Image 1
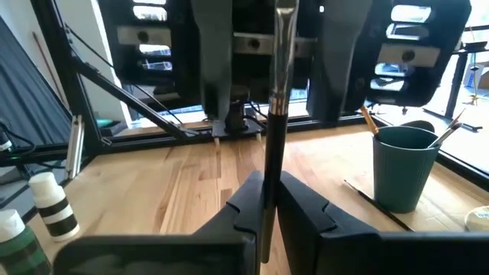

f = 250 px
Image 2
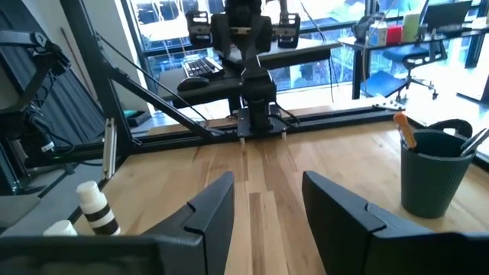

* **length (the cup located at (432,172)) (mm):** 120
